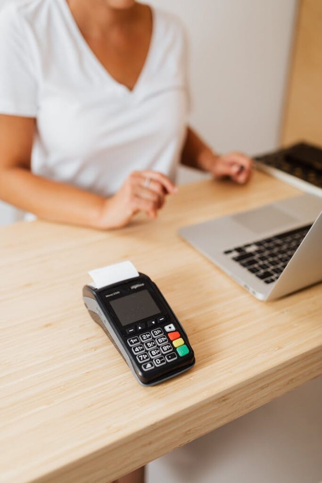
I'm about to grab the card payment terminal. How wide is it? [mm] 83
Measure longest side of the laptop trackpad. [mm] 101
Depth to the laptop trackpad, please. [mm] 1109
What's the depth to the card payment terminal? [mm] 837
